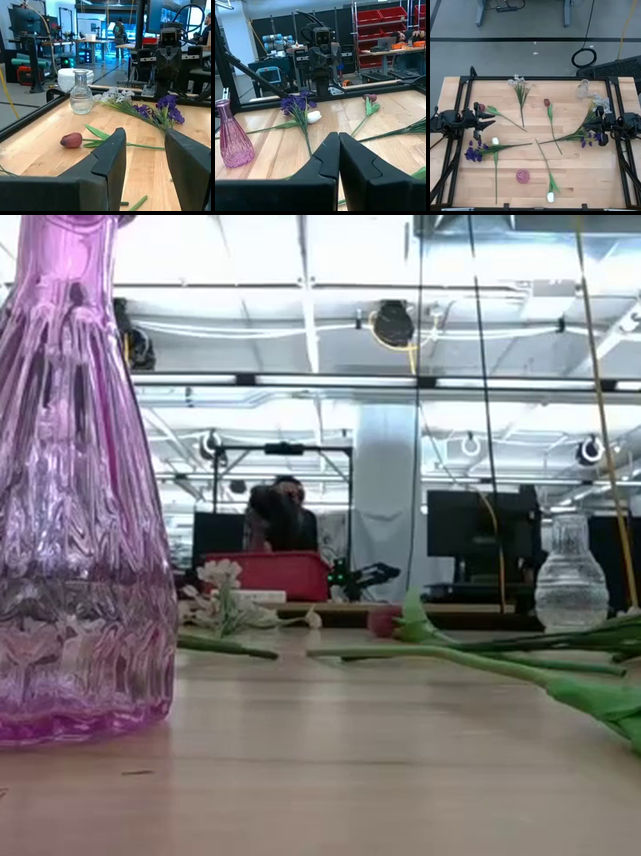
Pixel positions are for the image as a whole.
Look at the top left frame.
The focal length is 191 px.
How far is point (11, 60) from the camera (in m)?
4.39
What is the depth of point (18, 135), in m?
0.46
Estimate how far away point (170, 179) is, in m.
0.34
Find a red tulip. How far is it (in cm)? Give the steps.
Pixel: (71, 140)
Edges: (61, 144), (82, 137)
Apparent size = √((82 − 61)² + (144 − 137)²) = 22 px
Physical size ≈ 4.5 cm
Depth = focal length × physical size / apparent size = 191 × 4.5 / 22 = 39.1 cm
